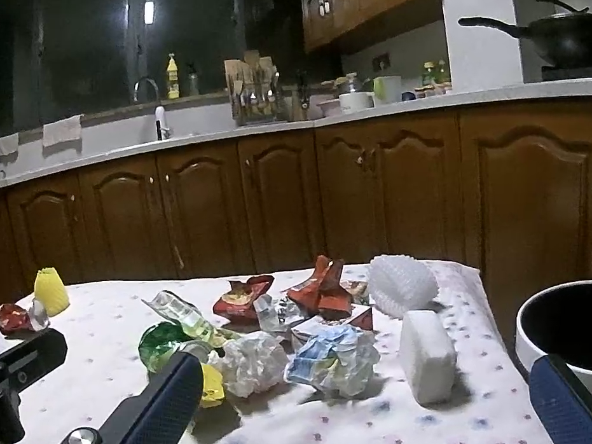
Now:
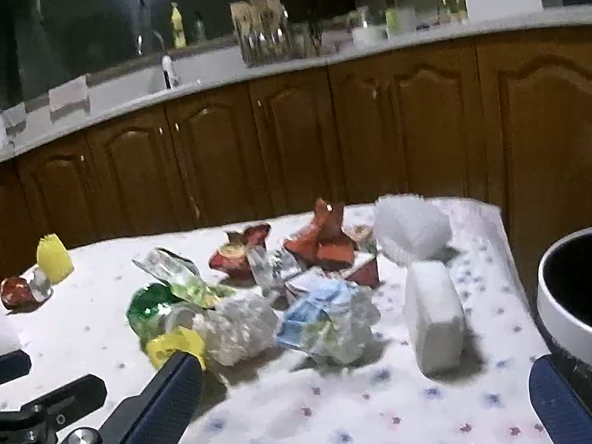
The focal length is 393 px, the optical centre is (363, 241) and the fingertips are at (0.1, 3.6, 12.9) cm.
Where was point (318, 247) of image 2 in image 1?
[320, 297]
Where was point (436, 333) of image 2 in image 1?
[432, 368]
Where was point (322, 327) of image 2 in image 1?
[330, 364]
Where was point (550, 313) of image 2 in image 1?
[528, 353]
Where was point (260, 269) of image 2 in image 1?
[266, 315]
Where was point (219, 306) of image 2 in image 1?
[233, 344]
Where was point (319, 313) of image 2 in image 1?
[328, 352]
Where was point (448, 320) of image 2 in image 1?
[442, 356]
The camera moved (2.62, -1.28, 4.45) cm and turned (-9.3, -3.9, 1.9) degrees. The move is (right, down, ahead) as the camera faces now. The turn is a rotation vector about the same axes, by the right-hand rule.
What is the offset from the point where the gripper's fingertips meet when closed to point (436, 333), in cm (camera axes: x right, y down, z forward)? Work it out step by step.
Match in image 1: (432, 368)
Lens distortion: too large to triangulate
Estimated depth ≈ 24.5 cm
Right of the camera ≈ 4.7 cm
Down from the camera ≈ 5.9 cm
From the fingertips = (right, down, depth) - fingertips = (4.7, 5.9, 24.5) - (0.1, 3.6, 12.9) = (4.6, 2.3, 11.6) cm
Between the fingers? no
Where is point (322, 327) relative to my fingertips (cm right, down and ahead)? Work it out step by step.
Match in image 1: (330, 364)
Lens distortion: small
With the camera's turn undone = (330, 364) rotated by (9.3, 3.9, -1.9) degrees = (360, 297)
Shift in x = 360 - 322 = 38 px
Pixels from centre = 360 - 363 = -3 px
Depth = (focal length · move right - pixels from centre · move ahead) / shift = (393 · 2.62 - (-3) · 4.45) / 38 = (1029.66 - (-13.35)) / 38 = 1043.01 / 38 = 27.4 cm
Right of the camera ≈ -3.0 cm
Down from the camera ≈ 6.1 cm
From the fingertips = (right, down, depth) - fingertips = (-3.0, 6.1, 27.4) - (0.1, 3.6, 12.9) = (-3.1, 2.5, 14.5) cm
Between the fingers? no
